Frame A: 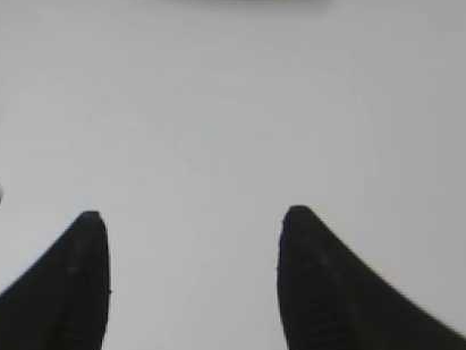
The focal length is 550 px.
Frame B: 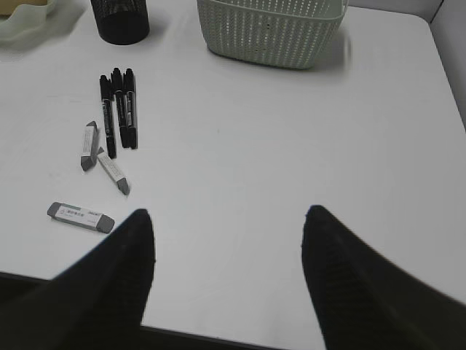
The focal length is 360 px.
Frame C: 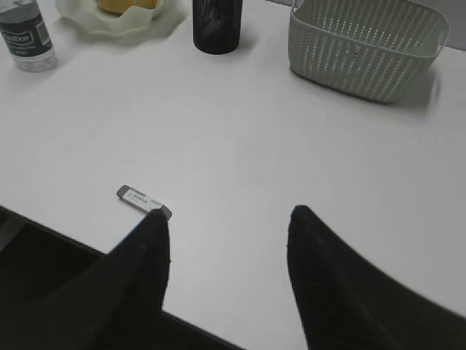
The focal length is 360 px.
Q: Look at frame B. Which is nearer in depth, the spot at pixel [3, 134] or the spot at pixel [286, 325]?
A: the spot at pixel [286, 325]
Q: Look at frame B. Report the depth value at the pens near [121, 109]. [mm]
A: 441 mm
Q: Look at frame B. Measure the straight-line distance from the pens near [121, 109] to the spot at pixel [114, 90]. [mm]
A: 39 mm
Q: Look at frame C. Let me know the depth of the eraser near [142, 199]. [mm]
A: 380 mm
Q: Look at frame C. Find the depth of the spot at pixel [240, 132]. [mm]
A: 461 mm
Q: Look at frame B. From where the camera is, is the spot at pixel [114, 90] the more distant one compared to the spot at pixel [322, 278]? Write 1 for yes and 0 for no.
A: 1
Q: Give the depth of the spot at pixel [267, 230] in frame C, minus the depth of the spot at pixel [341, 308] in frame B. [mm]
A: 288 mm
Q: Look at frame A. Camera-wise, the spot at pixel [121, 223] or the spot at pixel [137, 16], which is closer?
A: the spot at pixel [121, 223]
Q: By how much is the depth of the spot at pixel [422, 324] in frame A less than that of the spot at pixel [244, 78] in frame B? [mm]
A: 420 mm
